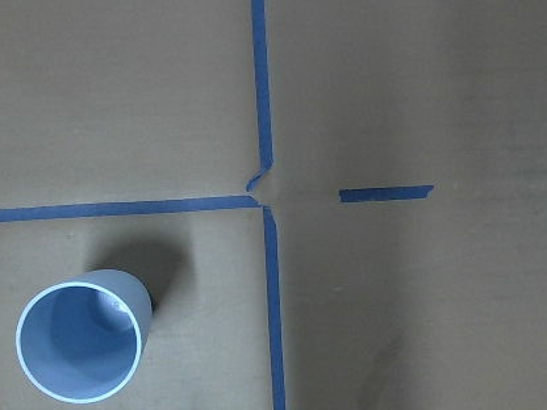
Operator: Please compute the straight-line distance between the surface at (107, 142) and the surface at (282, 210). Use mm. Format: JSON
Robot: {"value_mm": 146}
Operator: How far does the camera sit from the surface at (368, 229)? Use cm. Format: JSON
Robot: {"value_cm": 48.2}
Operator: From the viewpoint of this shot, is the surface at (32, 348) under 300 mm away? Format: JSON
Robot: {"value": false}
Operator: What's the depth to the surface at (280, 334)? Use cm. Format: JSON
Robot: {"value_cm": 48.9}
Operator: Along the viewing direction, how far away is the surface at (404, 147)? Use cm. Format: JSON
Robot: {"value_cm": 47.6}
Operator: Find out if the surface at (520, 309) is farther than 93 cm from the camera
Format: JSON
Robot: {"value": false}
